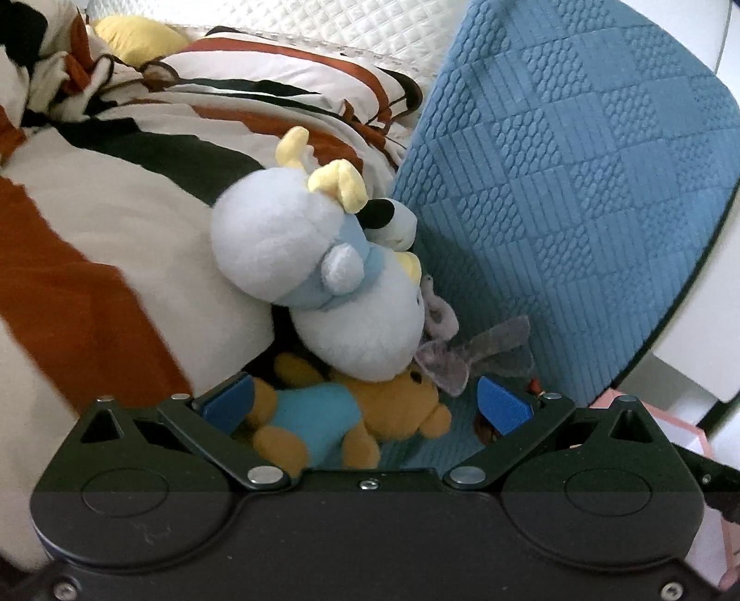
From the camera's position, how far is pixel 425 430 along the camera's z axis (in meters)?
0.336

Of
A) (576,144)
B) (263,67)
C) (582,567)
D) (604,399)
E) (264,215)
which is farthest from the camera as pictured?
(263,67)

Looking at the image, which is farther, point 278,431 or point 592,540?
point 278,431

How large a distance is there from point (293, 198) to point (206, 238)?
0.097 metres

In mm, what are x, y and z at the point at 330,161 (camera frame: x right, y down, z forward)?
(-57, -201, 477)

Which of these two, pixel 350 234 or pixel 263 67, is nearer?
pixel 350 234

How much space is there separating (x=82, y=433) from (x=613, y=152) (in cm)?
44.1

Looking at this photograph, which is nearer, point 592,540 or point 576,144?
point 592,540

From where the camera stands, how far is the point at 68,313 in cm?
16.2

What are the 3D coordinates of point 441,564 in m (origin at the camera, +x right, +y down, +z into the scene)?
(0.011, 0.039, 0.040)

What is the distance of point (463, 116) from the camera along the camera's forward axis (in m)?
0.318

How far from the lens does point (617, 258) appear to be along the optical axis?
1.058ft

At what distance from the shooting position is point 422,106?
882 millimetres

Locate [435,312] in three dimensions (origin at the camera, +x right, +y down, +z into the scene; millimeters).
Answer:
(68, 12, 357)

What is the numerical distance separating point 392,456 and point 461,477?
12.37 inches

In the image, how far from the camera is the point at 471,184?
0.351 m

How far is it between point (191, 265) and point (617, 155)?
0.422 metres

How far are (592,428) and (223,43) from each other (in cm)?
111.0

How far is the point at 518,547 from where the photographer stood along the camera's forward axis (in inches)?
1.63

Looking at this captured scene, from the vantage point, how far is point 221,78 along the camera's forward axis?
25.97 inches

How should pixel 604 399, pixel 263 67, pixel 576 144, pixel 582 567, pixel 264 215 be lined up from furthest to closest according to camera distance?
1. pixel 263 67
2. pixel 604 399
3. pixel 576 144
4. pixel 264 215
5. pixel 582 567

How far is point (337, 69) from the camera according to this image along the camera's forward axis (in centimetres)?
68.1

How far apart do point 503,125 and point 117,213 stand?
38.5cm
